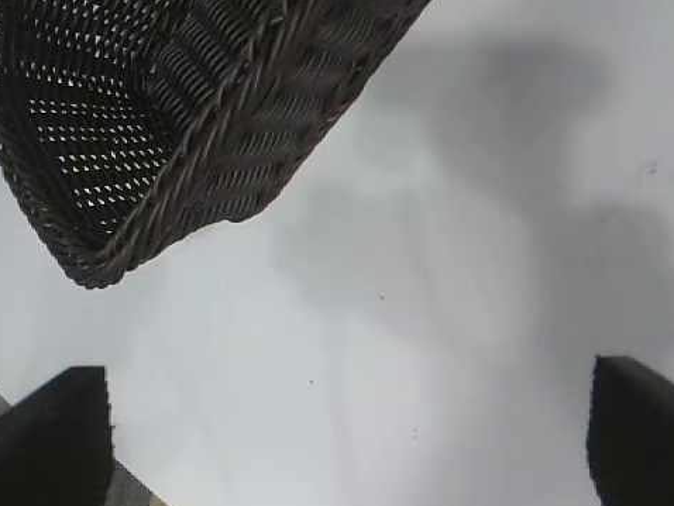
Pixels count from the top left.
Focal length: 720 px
[request] Along the viewing direction, how far away is the spot at (127, 455)?
[reply] Roughly 43.0 centimetres
[request] What is the depth value of the spot at (336, 343)?
[reply] Roughly 34.2 centimetres
[request] Please compute the straight-line distance between the spot at (389, 107) and the spot at (41, 267).
[reply] Roughly 29.6 centimetres
[request] Find the real distance, not the image one, between the spot at (171, 433) and the spot at (403, 388).
[reply] Roughly 15.7 centimetres
[request] which is nearer, the spot at (171, 433) or the spot at (41, 267)
[reply] The spot at (171, 433)
[request] For the spot at (83, 478) and the spot at (389, 107), whose distance to the camera is larger?
[reply] The spot at (389, 107)
[request] Would you say the spot at (403, 388) lies more than 50 centimetres from where the camera is?
[reply] No
[request] What's the straight distance from the spot at (83, 478) over to the spot at (127, 455)?
[reply] Roughly 34.1 centimetres
